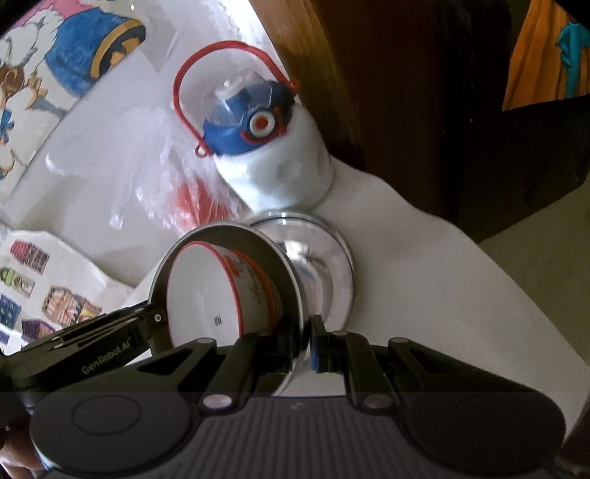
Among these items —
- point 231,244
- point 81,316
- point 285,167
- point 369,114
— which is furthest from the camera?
point 81,316

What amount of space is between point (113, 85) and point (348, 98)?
0.253 m

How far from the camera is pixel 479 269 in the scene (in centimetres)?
20.2

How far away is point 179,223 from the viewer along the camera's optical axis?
12.28 inches

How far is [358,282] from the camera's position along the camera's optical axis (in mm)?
242

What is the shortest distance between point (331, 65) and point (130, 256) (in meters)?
0.347

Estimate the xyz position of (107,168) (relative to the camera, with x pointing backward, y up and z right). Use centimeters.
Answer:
(-25.3, 10.3, -22.4)

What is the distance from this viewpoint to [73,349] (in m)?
0.090

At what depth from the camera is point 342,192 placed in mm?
292

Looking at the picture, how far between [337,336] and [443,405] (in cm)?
5.7

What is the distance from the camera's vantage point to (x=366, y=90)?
240 millimetres

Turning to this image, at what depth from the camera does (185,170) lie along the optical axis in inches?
11.16

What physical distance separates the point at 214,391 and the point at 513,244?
1.052 meters

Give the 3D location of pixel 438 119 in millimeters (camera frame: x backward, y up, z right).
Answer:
(-352, 215, 222)

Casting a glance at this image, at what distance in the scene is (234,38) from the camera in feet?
0.798

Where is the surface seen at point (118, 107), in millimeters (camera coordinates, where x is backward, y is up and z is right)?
(-219, 164, -198)

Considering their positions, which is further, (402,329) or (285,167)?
(285,167)

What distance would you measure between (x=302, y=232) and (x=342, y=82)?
15.4 cm

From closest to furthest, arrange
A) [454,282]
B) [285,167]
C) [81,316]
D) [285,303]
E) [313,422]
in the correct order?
[313,422] < [285,303] < [454,282] < [285,167] < [81,316]

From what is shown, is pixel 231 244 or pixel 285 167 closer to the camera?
pixel 231 244

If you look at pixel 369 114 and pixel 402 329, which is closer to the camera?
pixel 402 329

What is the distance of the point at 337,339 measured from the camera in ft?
0.329

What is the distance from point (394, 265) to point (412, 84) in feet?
0.744
